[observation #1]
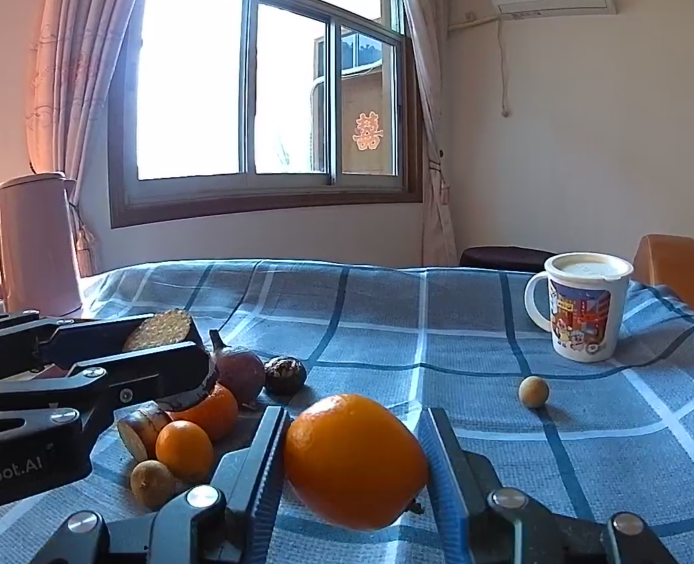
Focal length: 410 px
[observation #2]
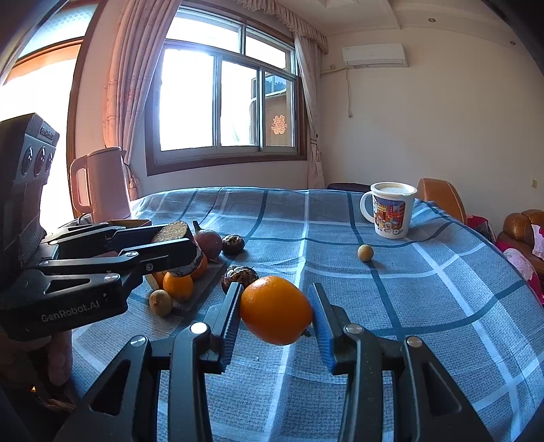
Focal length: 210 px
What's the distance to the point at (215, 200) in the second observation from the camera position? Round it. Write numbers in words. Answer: Fifty-three centimetres
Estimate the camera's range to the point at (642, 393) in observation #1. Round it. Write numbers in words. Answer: Twenty-eight centimetres
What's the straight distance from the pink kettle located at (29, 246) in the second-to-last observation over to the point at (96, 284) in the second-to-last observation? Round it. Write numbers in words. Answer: Seventeen centimetres
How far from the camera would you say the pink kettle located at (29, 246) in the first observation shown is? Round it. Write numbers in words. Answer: Forty-seven centimetres
